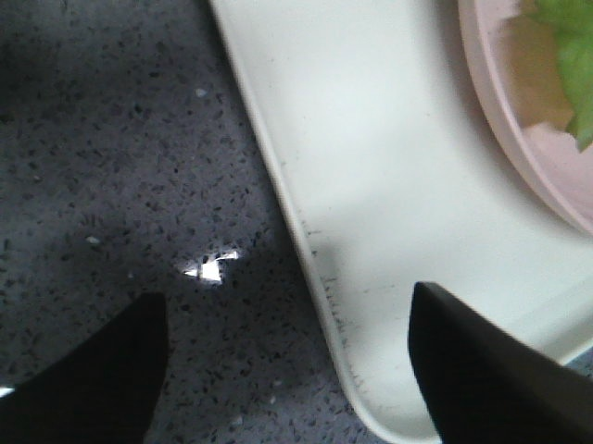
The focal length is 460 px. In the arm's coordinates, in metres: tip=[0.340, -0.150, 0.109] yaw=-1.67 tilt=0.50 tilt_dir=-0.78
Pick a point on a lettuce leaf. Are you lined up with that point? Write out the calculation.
Lettuce leaf: at (569, 18)
Spot straight below the gripper: (247, 291)
Error right in the image ~ 0.117 m
Error up in the image ~ 0.101 m
Image right, in the arm's axes = (cos(yaw), sin(yaw)) = (cos(-1.67), sin(-1.67)) = (-0.099, -0.995)
Image up, in the arm's axes = (-sin(yaw), cos(yaw)) = (0.995, -0.099)
Move = error right * image right + error up * image up = 0.117 * (-0.099, -0.995) + 0.101 * (0.995, -0.099) = (0.089, -0.126) m
Target = tip + move = (0.340, -0.150) + (0.089, -0.126) = (0.429, -0.276) m
Length of the move = sqrt(0.089**2 + (-0.126)**2) = 0.154 m
Lined up (within 0.02 m)? 0.154 >= 0.02, so no
